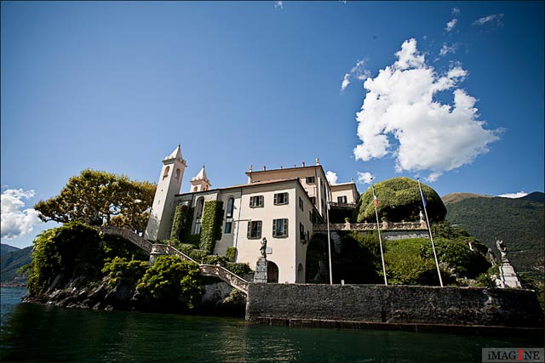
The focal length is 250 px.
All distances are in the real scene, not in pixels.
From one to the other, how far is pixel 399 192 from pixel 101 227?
3634 cm

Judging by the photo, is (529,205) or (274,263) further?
(529,205)

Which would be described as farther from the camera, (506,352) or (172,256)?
(172,256)

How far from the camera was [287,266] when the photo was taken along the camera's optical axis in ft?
78.2

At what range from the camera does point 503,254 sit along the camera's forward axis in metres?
17.1

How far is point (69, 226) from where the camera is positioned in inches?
1026

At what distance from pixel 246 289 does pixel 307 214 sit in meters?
12.4

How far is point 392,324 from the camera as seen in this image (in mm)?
15414

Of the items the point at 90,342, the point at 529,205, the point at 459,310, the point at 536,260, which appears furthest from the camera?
the point at 529,205

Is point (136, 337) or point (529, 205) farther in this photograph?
point (529, 205)

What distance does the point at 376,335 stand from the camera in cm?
1357

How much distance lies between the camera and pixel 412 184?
111ft

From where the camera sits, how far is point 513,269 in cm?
1755

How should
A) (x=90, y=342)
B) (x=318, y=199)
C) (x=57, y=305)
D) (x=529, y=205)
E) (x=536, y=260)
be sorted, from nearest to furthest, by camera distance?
1. (x=90, y=342)
2. (x=57, y=305)
3. (x=318, y=199)
4. (x=536, y=260)
5. (x=529, y=205)

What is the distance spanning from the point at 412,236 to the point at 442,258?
14.3 feet

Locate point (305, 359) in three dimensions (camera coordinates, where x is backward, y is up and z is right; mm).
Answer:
(-8742, -6142, 1131)

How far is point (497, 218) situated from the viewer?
72.7 metres

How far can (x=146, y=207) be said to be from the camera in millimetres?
40344

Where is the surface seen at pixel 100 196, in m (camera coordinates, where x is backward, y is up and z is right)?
(-34.53, -2.09, -23.39)

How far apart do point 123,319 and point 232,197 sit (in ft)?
54.8

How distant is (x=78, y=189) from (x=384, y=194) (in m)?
40.9

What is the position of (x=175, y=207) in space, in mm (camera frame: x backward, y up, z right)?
(-34312, -3576, -13092)

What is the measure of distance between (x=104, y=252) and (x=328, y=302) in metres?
22.9
